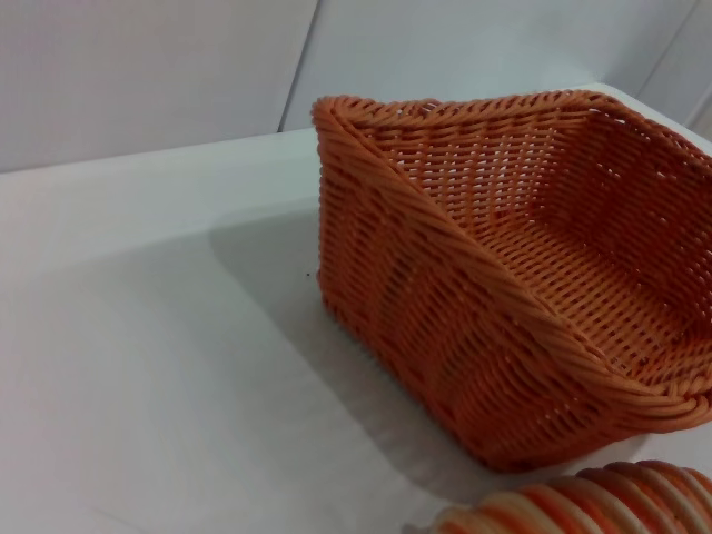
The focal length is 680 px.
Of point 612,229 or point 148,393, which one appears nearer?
point 148,393

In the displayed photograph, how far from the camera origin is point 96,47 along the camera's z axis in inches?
13.06

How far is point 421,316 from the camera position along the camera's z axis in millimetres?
272

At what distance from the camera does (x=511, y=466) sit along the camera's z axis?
27.3cm

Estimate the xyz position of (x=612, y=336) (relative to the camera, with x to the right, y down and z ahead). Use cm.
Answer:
(14.8, 3.7, 38.3)

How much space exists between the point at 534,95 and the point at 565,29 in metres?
0.313

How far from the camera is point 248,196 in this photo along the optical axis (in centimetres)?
39.6

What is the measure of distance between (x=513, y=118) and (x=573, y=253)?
0.332ft

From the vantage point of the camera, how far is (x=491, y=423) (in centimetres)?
26.1

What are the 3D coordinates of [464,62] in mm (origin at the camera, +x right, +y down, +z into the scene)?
(100, -179, 587)

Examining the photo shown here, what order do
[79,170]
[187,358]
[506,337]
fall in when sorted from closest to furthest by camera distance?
1. [506,337]
2. [187,358]
3. [79,170]

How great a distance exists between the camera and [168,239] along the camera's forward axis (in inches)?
13.39

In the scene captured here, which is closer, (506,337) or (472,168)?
(506,337)

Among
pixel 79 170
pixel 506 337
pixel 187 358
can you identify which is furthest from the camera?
pixel 79 170

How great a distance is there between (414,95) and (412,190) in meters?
0.338

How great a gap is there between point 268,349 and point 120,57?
0.169 m

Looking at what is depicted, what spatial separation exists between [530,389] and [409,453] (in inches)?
2.75

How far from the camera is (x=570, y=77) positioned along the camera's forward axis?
77.5 centimetres

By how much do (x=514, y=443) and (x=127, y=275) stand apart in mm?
183

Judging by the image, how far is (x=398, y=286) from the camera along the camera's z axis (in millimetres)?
274

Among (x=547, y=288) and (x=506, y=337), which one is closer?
(x=506, y=337)

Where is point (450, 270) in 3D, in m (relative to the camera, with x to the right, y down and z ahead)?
(0.037, 0.000, 0.244)

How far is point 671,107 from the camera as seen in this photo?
3.865 ft
